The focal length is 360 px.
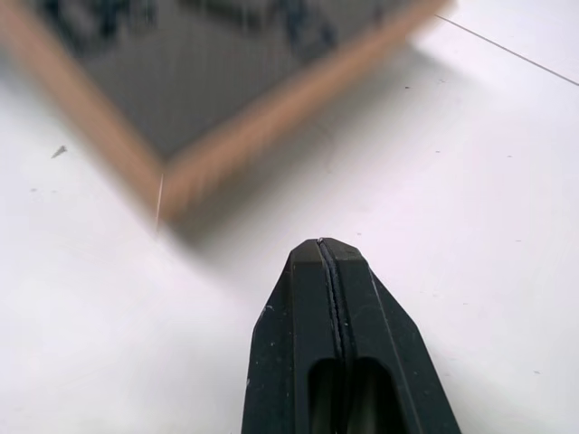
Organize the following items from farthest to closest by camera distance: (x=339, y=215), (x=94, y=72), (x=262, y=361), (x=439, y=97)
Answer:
1. (x=439, y=97)
2. (x=339, y=215)
3. (x=94, y=72)
4. (x=262, y=361)

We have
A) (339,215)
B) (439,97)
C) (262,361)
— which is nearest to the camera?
(262,361)

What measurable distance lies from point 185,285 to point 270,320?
6.1cm

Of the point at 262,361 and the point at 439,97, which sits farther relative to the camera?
the point at 439,97

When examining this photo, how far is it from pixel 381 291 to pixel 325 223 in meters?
0.072

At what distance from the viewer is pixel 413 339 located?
0.207ft

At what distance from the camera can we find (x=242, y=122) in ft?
0.389

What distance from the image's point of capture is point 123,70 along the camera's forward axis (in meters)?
0.112

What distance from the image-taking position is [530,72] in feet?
0.709

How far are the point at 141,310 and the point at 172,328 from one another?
0.040 feet

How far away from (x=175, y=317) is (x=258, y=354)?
60 mm

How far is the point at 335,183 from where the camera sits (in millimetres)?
153

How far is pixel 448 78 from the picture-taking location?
0.202 metres

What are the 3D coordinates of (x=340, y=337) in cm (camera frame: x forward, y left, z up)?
(6.2, -1.0, -2.1)

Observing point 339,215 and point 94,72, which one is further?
point 339,215

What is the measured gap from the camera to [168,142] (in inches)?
4.24

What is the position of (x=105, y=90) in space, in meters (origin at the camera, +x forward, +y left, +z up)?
(0.109, 0.055, 0.039)

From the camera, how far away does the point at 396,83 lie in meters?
0.193

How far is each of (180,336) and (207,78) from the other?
0.084m

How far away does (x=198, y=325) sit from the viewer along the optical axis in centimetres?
11.2

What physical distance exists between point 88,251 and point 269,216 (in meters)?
0.066

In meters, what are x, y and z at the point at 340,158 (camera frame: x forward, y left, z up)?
(0.161, -0.025, 0.026)

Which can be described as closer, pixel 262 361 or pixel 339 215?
pixel 262 361
